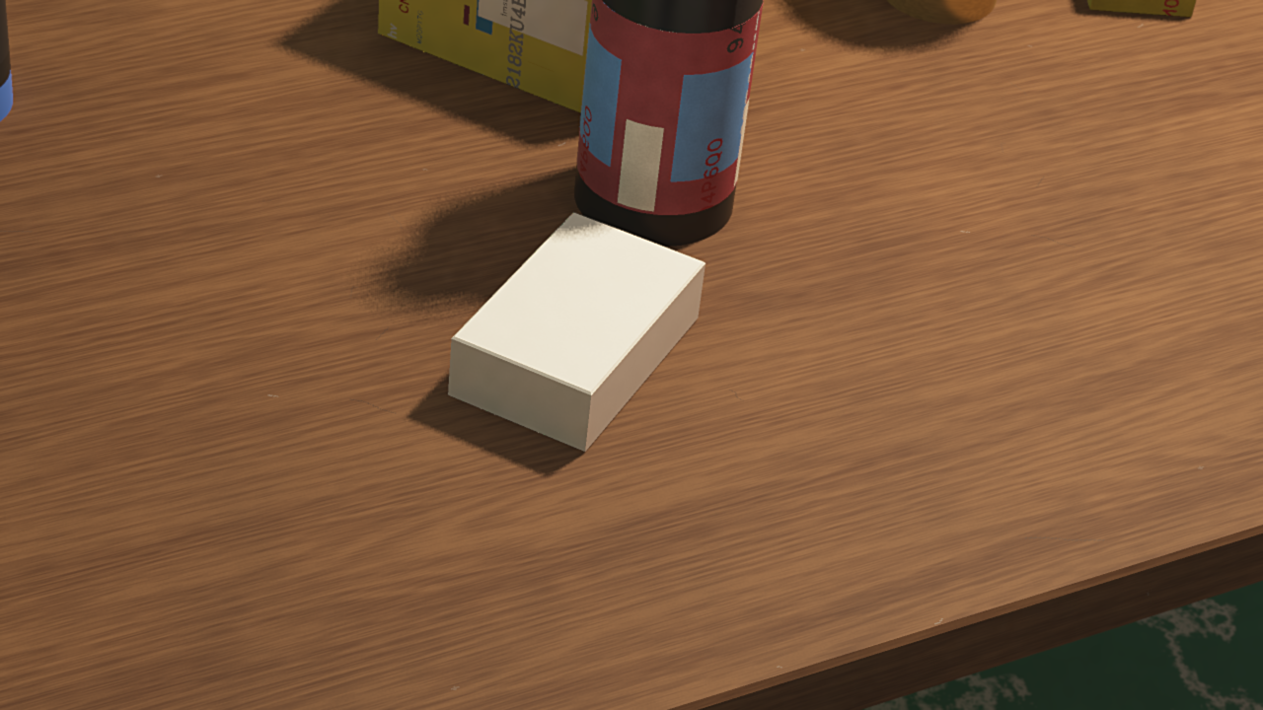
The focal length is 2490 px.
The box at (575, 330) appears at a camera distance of 867 mm.
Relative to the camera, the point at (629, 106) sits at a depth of 919 mm.
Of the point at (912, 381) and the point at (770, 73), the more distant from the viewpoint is the point at (770, 73).
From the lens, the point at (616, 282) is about 890 mm away.
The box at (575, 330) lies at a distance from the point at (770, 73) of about 235 mm.
